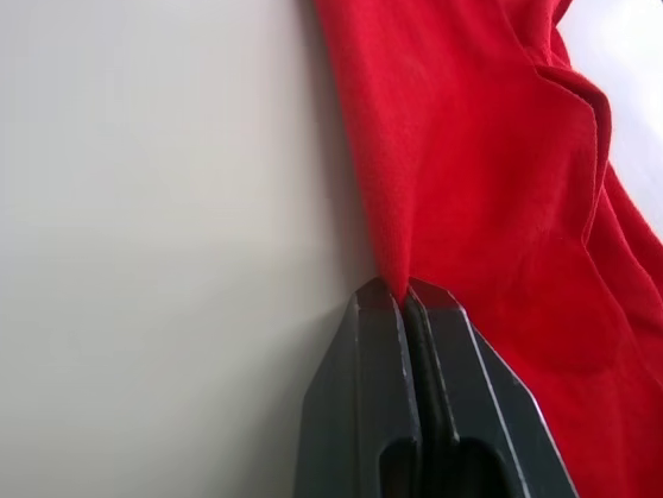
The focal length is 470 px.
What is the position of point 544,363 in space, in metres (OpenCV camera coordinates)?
(0.052, 0.028, 0.111)

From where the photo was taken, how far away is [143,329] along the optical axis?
0.250ft

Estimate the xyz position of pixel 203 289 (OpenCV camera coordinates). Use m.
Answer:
(-0.022, 0.007, 0.083)

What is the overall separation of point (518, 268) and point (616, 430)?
0.149 feet

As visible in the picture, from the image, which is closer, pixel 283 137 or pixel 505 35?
pixel 283 137

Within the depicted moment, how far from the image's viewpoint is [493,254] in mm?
108

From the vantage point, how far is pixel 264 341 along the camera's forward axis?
3.34 inches

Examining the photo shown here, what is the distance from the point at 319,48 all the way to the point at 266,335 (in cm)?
7.4

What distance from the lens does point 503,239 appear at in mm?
111

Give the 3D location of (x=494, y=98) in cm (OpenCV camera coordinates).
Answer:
(4.9, -4.5, 13.9)

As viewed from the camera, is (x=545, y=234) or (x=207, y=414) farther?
(x=545, y=234)

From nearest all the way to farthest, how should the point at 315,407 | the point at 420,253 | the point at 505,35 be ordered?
the point at 315,407 < the point at 420,253 < the point at 505,35

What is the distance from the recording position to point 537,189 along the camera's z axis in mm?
122

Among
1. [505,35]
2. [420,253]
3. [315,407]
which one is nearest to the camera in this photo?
[315,407]

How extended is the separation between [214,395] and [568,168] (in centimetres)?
11.0

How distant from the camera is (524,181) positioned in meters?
0.123

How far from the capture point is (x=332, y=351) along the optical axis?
6.9cm

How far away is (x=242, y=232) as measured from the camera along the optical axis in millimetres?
91

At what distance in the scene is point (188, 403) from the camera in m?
0.075

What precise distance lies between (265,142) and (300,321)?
0.040 m

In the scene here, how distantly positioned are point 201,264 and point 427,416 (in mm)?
47

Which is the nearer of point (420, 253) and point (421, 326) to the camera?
point (421, 326)
